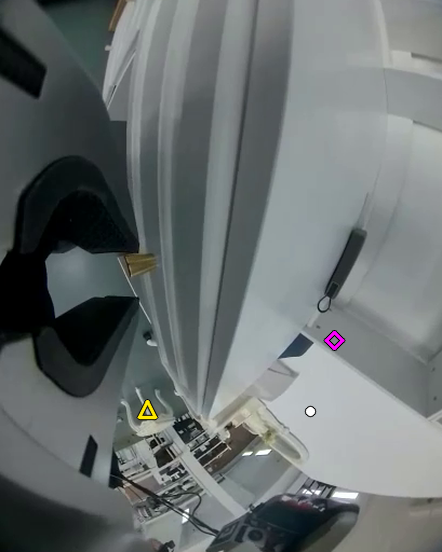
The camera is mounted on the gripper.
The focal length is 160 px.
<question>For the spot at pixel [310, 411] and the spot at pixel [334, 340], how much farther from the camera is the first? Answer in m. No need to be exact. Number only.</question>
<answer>0.38</answer>
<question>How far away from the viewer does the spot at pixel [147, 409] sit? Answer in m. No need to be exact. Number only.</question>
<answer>1.15</answer>
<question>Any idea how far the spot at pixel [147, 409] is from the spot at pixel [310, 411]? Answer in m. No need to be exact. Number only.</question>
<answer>1.33</answer>
